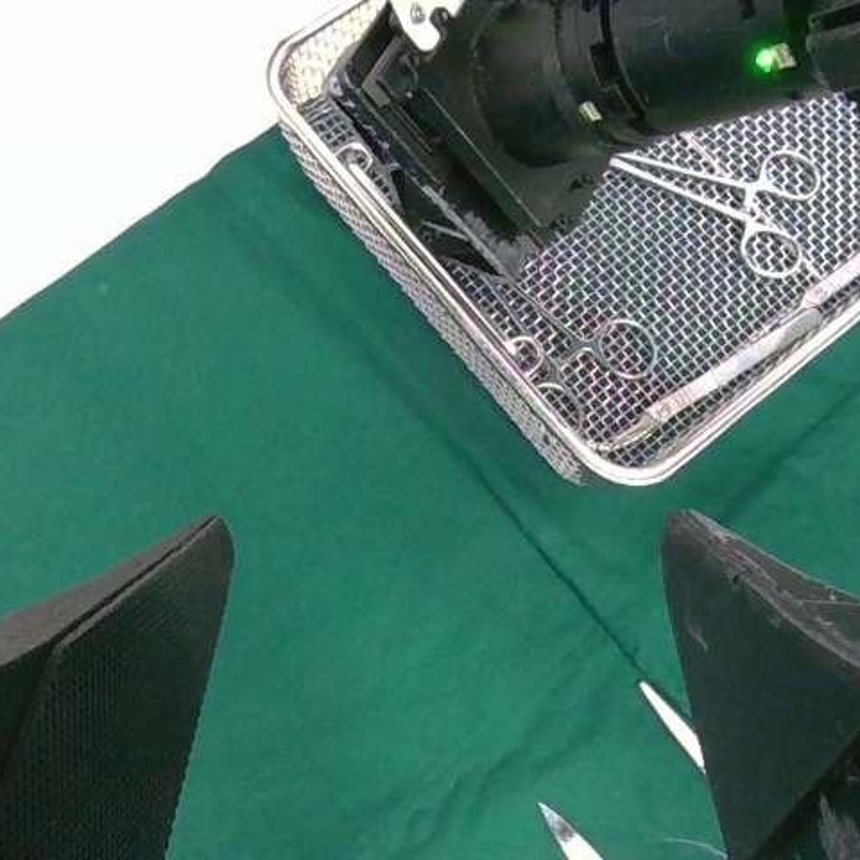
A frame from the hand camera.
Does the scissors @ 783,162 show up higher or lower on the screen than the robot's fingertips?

higher

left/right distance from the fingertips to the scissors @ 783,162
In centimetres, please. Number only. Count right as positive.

17.6

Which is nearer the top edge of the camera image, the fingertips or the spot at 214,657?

the fingertips

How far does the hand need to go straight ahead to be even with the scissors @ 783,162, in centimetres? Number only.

28.5

